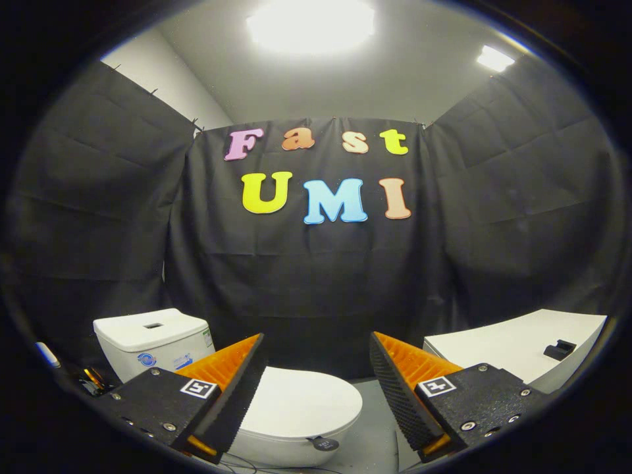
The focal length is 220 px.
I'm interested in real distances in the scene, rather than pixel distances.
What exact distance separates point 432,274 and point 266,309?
977mm

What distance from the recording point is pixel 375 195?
1245 mm

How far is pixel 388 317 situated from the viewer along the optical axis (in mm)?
1124

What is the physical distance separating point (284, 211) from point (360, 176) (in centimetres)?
53.0

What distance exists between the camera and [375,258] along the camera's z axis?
1.179m

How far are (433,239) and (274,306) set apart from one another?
1.019m

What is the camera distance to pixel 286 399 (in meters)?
0.399

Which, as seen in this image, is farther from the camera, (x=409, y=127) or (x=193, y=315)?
(x=409, y=127)

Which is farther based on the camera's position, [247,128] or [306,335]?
[247,128]

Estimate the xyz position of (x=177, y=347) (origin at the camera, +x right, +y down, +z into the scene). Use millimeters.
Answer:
(-403, 360, 447)

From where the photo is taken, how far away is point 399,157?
1.296 m

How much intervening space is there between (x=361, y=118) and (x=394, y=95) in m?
1.089

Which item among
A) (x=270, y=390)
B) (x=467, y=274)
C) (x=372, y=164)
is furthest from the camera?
(x=372, y=164)

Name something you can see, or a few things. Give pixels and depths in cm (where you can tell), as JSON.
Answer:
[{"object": "small dark round tag", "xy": [324, 444]}, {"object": "floor", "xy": [373, 438]}, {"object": "small rectangular flush button", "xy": [153, 325], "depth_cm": 50.3}, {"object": "toilet lid", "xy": [301, 401], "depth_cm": 38.5}, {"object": "white flat-topped desk", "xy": [515, 345]}]

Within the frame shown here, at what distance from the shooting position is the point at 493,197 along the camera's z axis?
83.6 centimetres

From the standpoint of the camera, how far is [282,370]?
0.551m

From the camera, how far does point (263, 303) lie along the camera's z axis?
112.4 cm

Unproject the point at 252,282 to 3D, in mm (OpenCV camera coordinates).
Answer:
(-354, 289, 1140)
